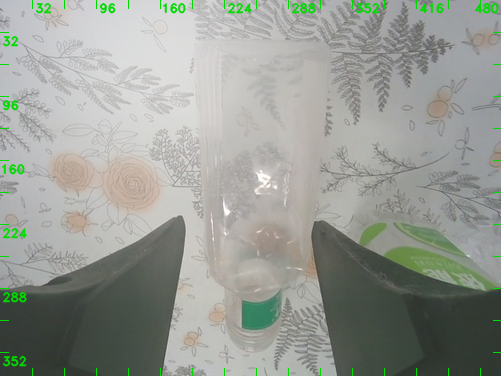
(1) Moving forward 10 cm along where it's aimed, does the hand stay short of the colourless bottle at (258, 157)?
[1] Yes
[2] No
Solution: [2] No
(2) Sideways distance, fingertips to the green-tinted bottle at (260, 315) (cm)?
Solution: right: 0.7 cm
